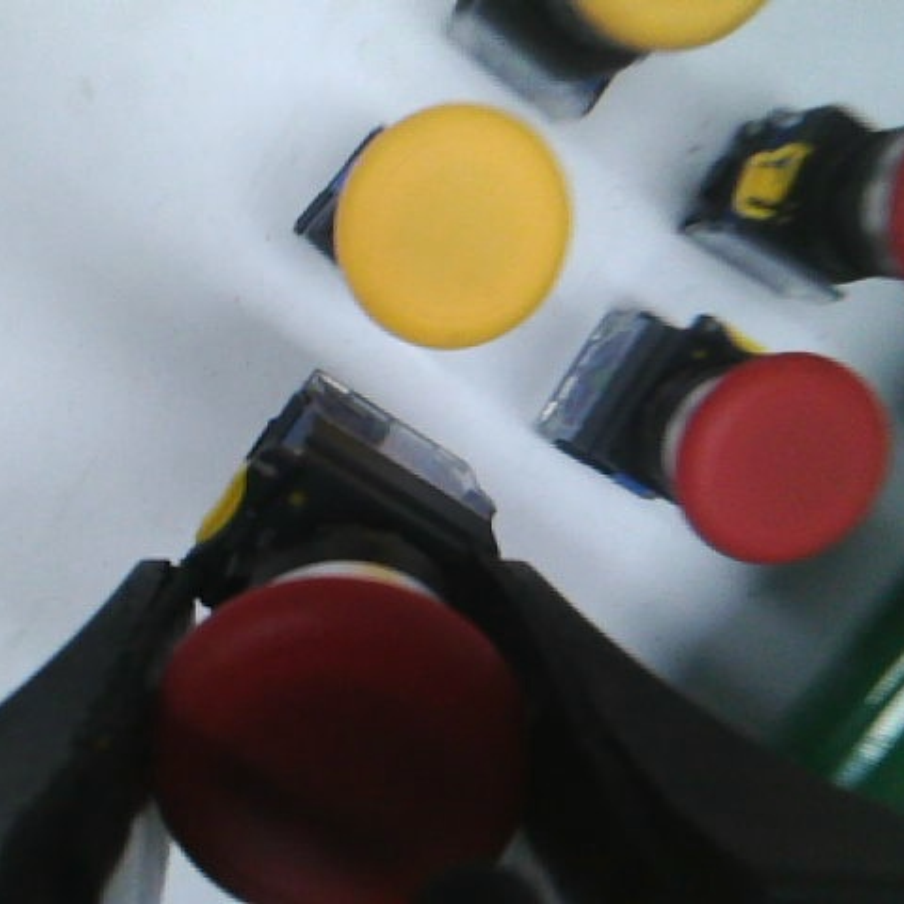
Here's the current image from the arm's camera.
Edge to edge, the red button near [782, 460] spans 1.4 in.
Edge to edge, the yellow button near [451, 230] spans 1.5 in.
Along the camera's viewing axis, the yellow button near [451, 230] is 5.7 in out.
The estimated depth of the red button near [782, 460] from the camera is 6.2 in.
